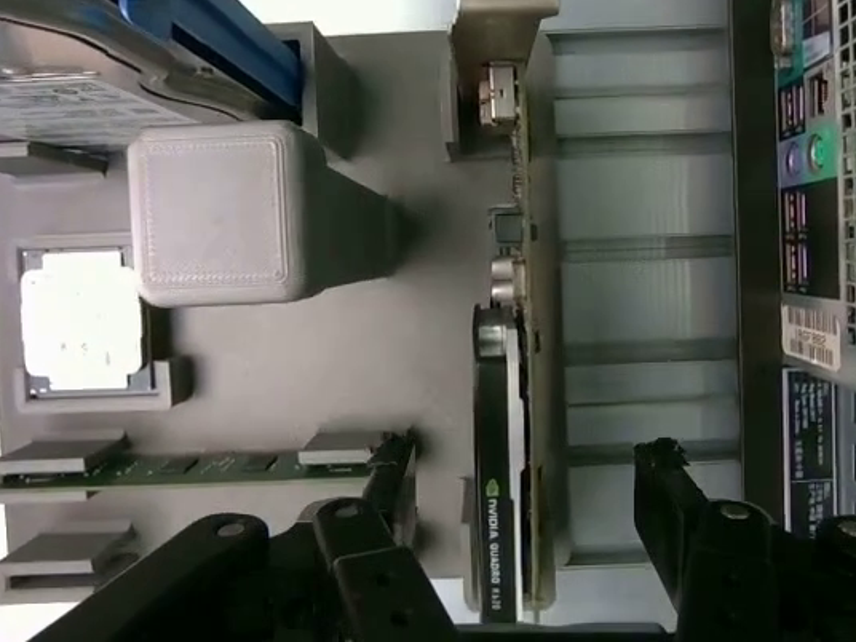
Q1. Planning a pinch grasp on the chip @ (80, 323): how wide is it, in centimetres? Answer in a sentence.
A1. A gripper closing on the chip @ (80, 323) needs an opening of about 4.7 centimetres.

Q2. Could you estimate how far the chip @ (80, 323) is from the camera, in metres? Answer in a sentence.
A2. The depth of the chip @ (80, 323) is 0.225 metres.

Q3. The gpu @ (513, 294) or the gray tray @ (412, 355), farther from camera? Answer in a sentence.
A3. Comparing the gpu @ (513, 294) with the gray tray @ (412, 355), the object at greater depth is the gray tray.

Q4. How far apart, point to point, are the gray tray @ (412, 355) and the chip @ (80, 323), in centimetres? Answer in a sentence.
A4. Measured point to point, the gray tray @ (412, 355) and the chip @ (80, 323) are 12.0 centimetres apart.

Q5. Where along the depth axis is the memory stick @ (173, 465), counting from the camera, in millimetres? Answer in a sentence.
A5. The distance from the camera to the memory stick @ (173, 465) is 227 millimetres.

